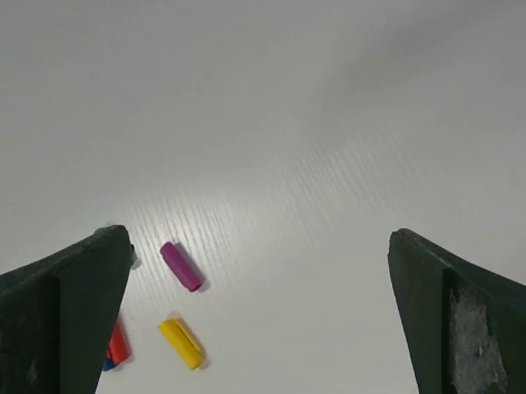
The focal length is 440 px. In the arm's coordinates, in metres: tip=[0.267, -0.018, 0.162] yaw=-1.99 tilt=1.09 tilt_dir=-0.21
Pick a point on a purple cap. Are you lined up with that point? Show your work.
Purple cap: pixel (182, 268)
Going straight down, the gripper lands at: (357, 244)
Offset right in the picture ≈ -0.128 m
Offset up in the picture ≈ -0.017 m
Picture right, in the arm's axes = (cos(yaw), sin(yaw)) = (cos(-1.99), sin(-1.99)) = (-0.407, -0.913)
Picture up, in the arm's axes = (-sin(yaw), cos(yaw)) = (0.913, -0.407)
Move = offset right × picture right + offset up × picture up = -0.128 × (-0.407, -0.913) + (-0.017) × (0.913, -0.407) = (0.037, 0.124) m
New position = tip + move = (0.267, -0.018) + (0.037, 0.124) = (0.304, 0.106) m
Length of the move = √(0.037² + 0.124²) = 0.129 m
Lined up (within 0.02 m)? 0.129 ≥ 0.02, so no
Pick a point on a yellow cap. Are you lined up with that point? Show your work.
Yellow cap: pixel (174, 330)
Going straight down, the gripper lands at: (357, 244)
Offset right in the picture ≈ -0.135 m
Offset up in the picture ≈ -0.061 m
Picture right, in the arm's axes = (cos(yaw), sin(yaw)) = (cos(-1.99), sin(-1.99)) = (-0.407, -0.913)
Picture up, in the arm's axes = (-sin(yaw), cos(yaw)) = (0.913, -0.407)
Move = offset right × picture right + offset up × picture up = -0.135 × (-0.407, -0.913) + (-0.061) × (0.913, -0.407) = (-0.001, 0.148) m
New position = tip + move = (0.267, -0.018) + (-0.001, 0.148) = (0.266, 0.130) m
Length of the move = √((-0.001)² + 0.148²) = 0.148 m
Lined up (within 0.02 m)? 0.148 ≥ 0.02, so no
